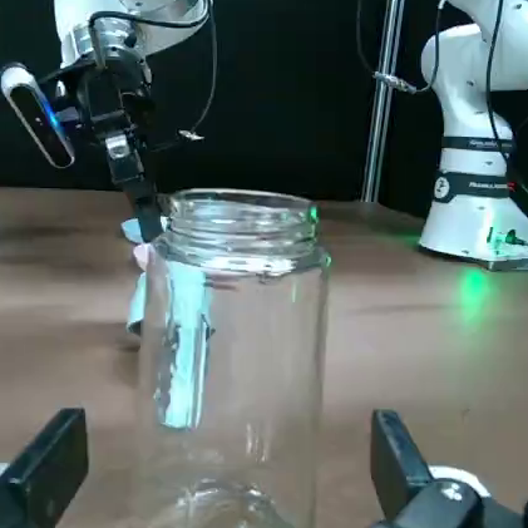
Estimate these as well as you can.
Looking through the gripper camera, what's the vertical distance between the gripper's aim line and the jar near [238, 366] in inches? Format: JSON Positive means down.
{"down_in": -0.7}
How far is the jar near [238, 366] laterally from where the fingertips are in inches? Format: JSON Use signs: + is left.
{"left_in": -0.1}
